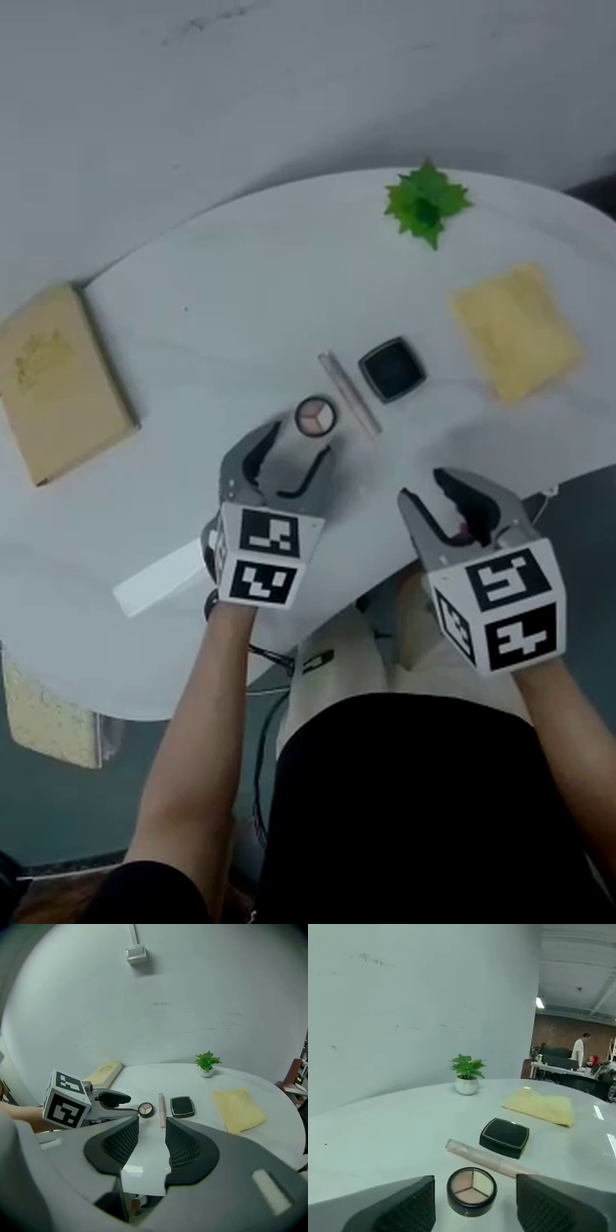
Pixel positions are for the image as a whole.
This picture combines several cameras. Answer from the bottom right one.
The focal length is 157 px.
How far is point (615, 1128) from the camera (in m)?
0.314
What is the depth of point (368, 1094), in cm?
33.2
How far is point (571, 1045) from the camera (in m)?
4.303
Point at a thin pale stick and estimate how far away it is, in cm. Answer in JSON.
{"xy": [484, 1159], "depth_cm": 19.2}
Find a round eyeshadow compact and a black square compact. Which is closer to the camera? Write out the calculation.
Round eyeshadow compact: at (471, 1191), depth ≈ 14.1 cm
Black square compact: at (505, 1137), depth ≈ 22.3 cm
Compare the depths: 14.1 < 22.3
Closer: round eyeshadow compact
